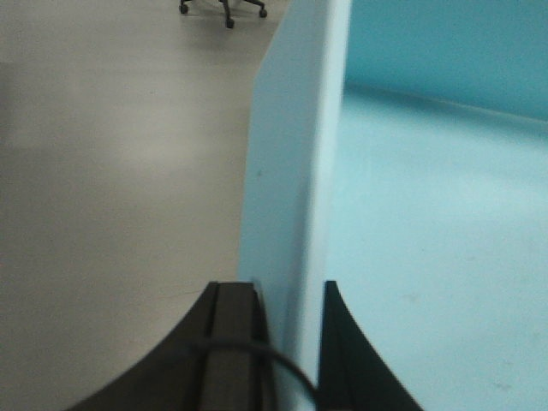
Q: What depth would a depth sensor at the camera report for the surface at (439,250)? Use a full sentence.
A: The surface at (439,250) appears at a camera distance of 21.1 cm.
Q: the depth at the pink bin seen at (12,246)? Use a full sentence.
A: The camera can't see the pink bin from here.
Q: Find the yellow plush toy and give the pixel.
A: I can't answer that: there isn't a yellow plush toy in the photo.
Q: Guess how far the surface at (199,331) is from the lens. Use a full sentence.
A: From where the picture was taken, the surface at (199,331) is about 8.9 cm away.
